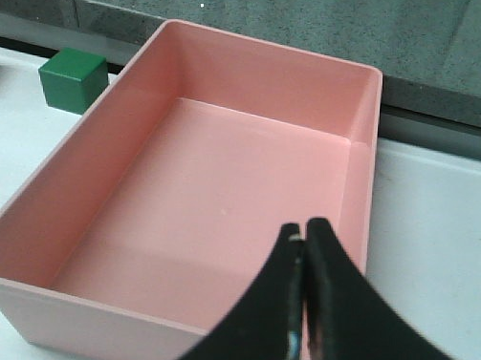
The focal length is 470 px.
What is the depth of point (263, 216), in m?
0.453
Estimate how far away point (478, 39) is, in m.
0.611
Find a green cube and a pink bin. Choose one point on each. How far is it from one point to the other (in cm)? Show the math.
Green cube: pixel (74, 76), depth ≈ 49.6 cm
Pink bin: pixel (225, 137), depth ≈ 52.6 cm
Gap in the image plane ≈ 16.5 cm
Depth gap = 52.6 − 49.6 = 3.0 cm
Total distance = √(gap in the image plane² + depth gap²) = √(16.5² + 3.0²) = 16.8 cm
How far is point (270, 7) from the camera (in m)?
0.581
